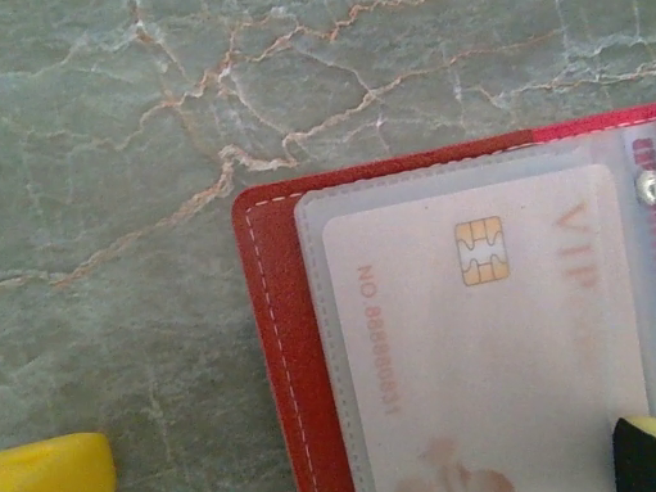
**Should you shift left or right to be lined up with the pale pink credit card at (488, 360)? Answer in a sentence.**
Relative to the gripper, the pale pink credit card at (488, 360) is on the right.

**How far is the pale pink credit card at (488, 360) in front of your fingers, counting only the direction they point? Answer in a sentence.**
The approach depth from the fingertips to the pale pink credit card at (488, 360) is about 0.010 m.

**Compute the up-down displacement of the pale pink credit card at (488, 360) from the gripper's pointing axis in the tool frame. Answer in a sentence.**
To line the gripper up with the pale pink credit card at (488, 360) in its own frame, it must move 0.012 m up.

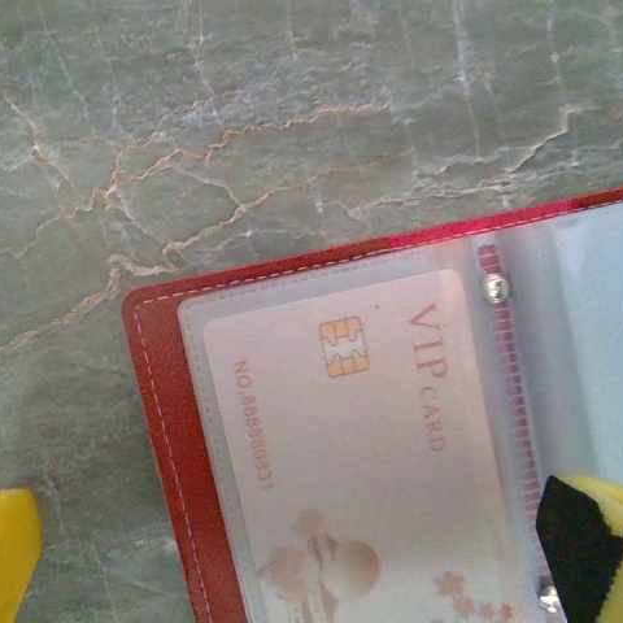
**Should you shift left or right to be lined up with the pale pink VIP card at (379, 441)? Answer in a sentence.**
Relative to the gripper, the pale pink VIP card at (379, 441) is on the right.

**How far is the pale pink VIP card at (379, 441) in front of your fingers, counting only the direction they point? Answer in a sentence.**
The approach depth from the fingertips to the pale pink VIP card at (379, 441) is about 0.014 m.

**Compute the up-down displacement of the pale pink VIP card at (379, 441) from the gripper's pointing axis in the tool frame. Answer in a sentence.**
To line the gripper up with the pale pink VIP card at (379, 441) in its own frame, it must move 0.003 m up.

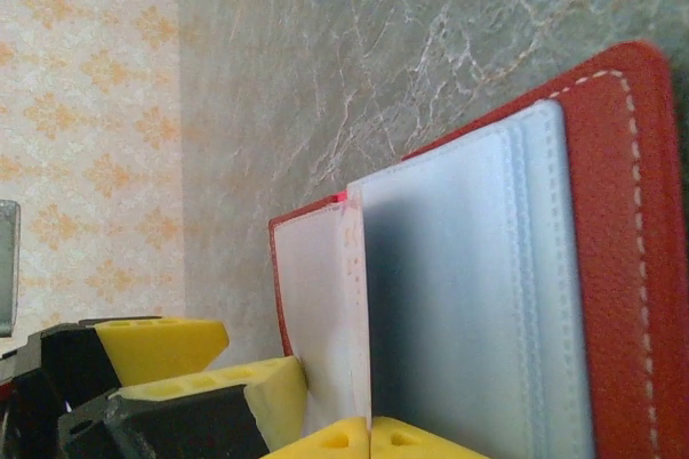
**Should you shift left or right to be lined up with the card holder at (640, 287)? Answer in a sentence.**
Relative to the gripper, the card holder at (640, 287) is on the right.

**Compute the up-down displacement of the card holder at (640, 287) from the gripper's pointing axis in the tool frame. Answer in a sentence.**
To line the gripper up with the card holder at (640, 287) in its own frame, it must move 0.046 m up.

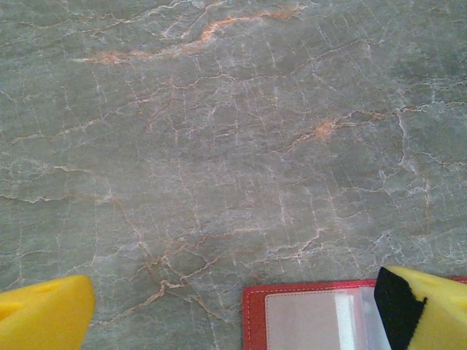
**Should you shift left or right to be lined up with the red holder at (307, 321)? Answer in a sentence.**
Relative to the gripper, the red holder at (307, 321) is on the right.

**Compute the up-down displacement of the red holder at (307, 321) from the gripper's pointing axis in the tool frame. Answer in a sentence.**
To line the gripper up with the red holder at (307, 321) in its own frame, it must move 0.089 m down.

